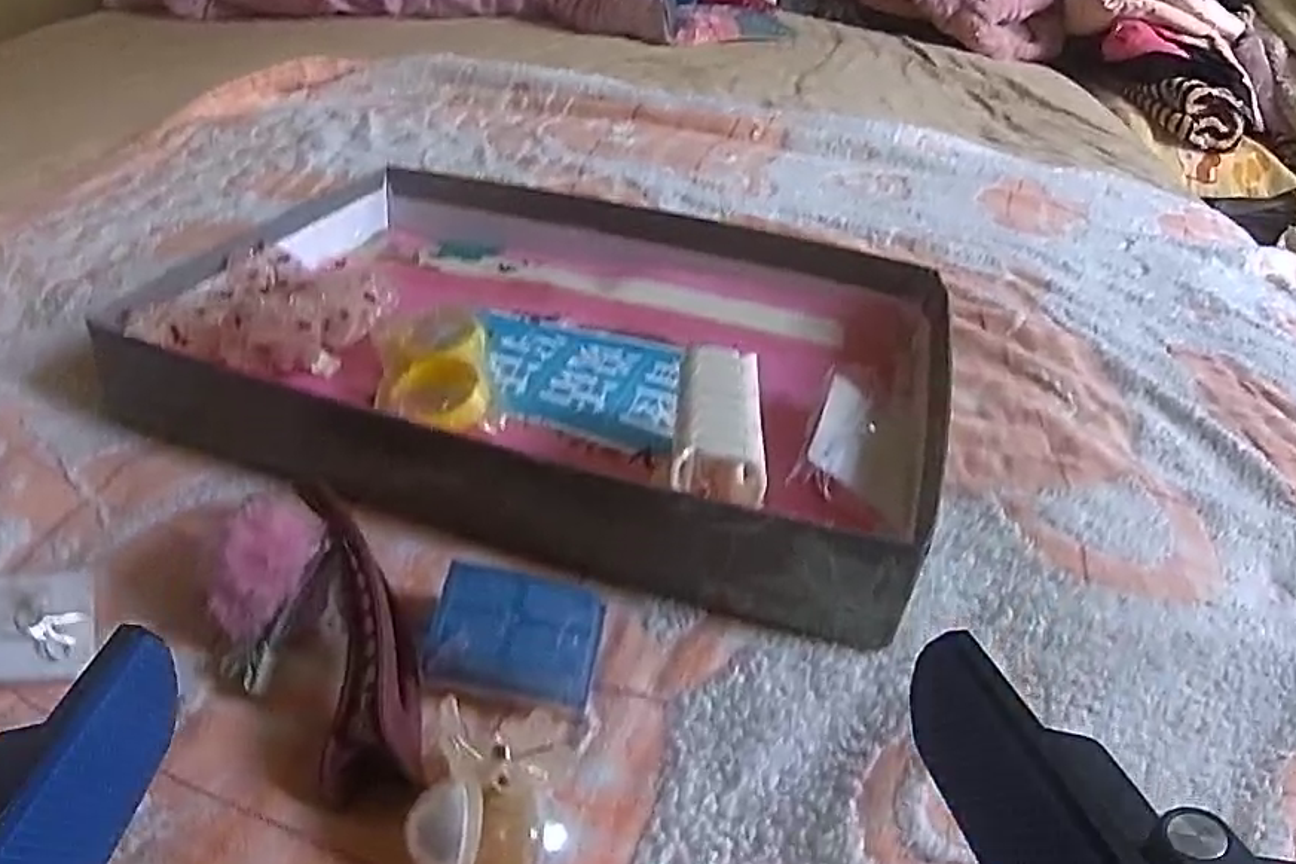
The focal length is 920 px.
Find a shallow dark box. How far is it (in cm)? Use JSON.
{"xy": [761, 567], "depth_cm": 24.3}
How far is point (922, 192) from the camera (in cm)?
64.7
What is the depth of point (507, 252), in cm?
48.0
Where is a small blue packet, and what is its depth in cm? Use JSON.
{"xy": [506, 634], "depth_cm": 22.1}
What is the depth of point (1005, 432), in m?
0.342
